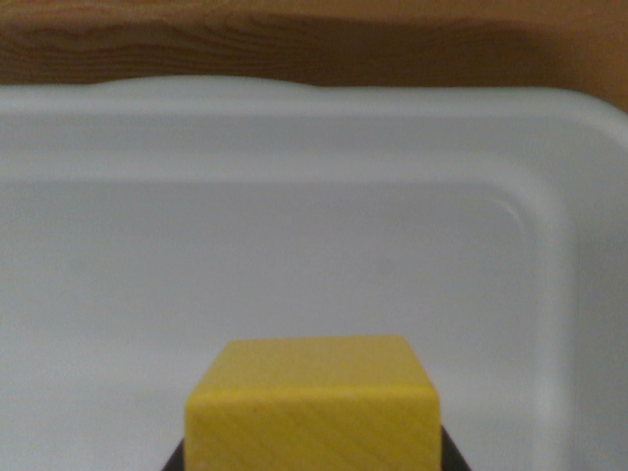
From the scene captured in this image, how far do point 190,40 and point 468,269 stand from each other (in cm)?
28.7

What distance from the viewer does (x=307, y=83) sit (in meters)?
0.484

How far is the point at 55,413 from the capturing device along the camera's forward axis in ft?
1.609

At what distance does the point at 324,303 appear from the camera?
1.593ft

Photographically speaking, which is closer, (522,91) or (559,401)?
(522,91)

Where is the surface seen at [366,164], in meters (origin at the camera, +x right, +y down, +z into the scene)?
(0.038, -0.062, 0.477)

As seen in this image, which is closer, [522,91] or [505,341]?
[522,91]

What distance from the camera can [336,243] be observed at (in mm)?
482

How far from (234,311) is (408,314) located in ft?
0.465

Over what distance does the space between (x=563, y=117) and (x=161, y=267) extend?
12.33 inches

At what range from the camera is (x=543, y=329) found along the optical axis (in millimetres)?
488

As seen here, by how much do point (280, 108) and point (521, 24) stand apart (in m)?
0.236

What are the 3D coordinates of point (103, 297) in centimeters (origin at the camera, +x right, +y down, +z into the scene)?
(-17.2, 4.5, 48.4)

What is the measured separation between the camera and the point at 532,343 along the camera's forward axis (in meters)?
0.490

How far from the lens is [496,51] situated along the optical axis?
0.482 metres

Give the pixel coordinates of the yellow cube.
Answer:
(313,412)

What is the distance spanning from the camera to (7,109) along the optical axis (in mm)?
358
